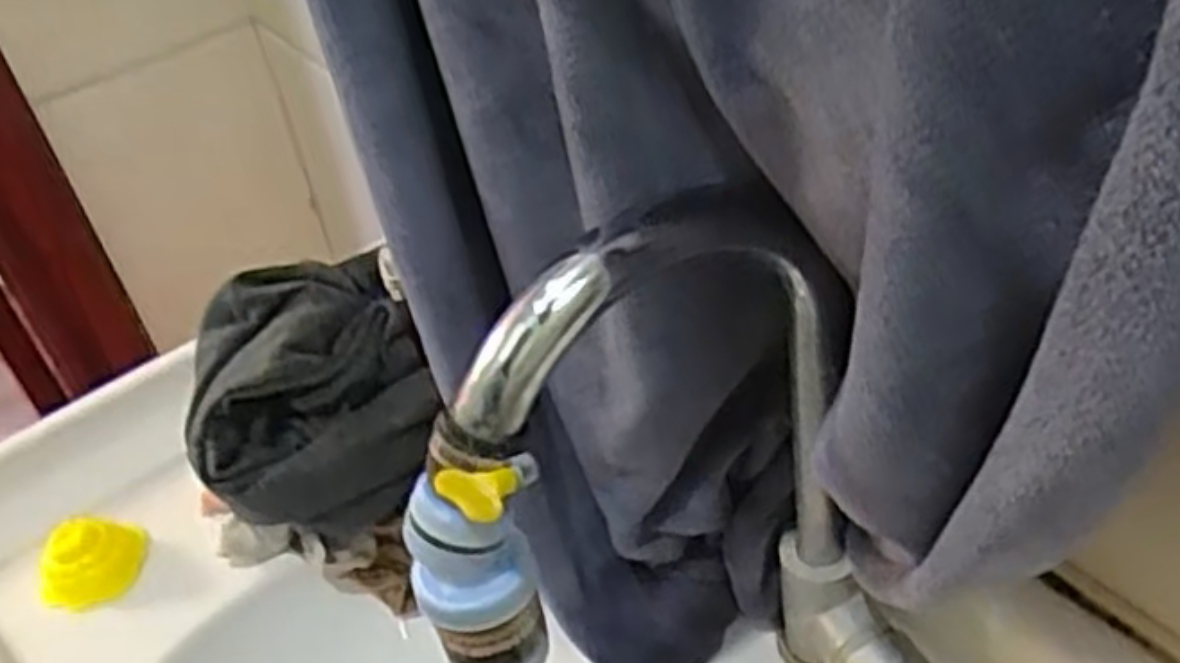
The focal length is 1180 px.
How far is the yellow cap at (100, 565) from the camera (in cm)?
72.3
